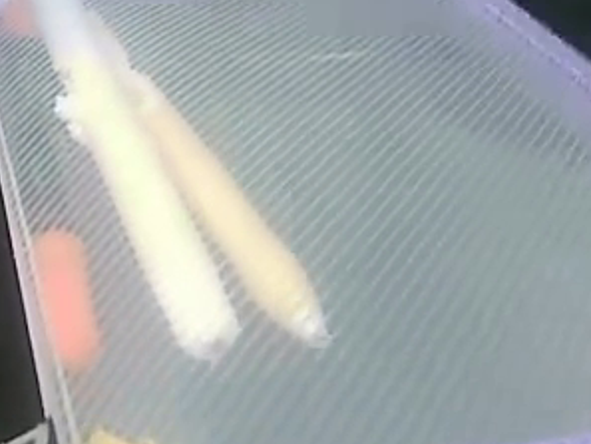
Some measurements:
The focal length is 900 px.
Along the camera's viewing axis, the spot at pixel column 560, row 8 is 291 mm out.
The spot at pixel column 313, row 148 lies at roughly 202 mm from the camera.
The image puts the spot at pixel column 0, row 389 at a depth of 234 mm.
Out of the spot at pixel column 36, row 112 and the spot at pixel column 279, row 10, the one further from the camera is the spot at pixel column 279, row 10.
The segment joining the spot at pixel column 313, row 148 and the spot at pixel column 26, row 108 has a length of 63 mm.
